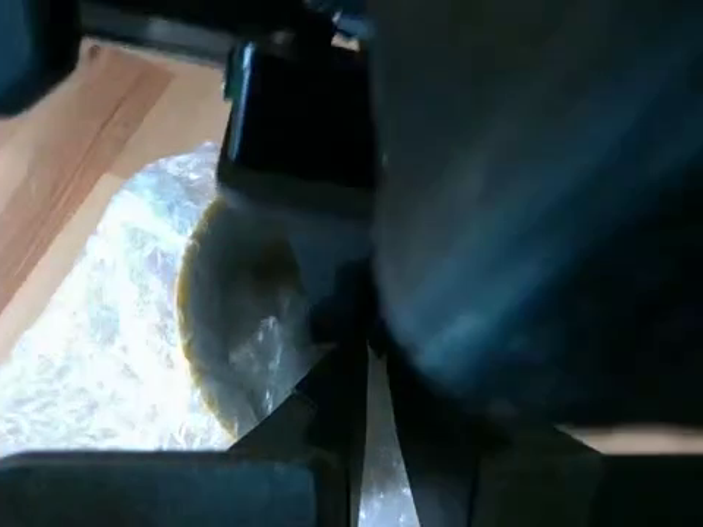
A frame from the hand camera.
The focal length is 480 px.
The distance from the camera to the surface at (224, 117) comes out to 23.8 cm.
In this photo, of the surface at (95, 382) and the surface at (336, 412), the more distant one is the surface at (95, 382).
Looking at the surface at (339, 379) and the surface at (637, 483), the one further back is the surface at (339, 379).
The 3D distance between the surface at (339, 379) and the surface at (637, 483) comes to 4.8 cm.
Of the pair the surface at (170, 68) and the surface at (35, 318), the one farther out is the surface at (170, 68).
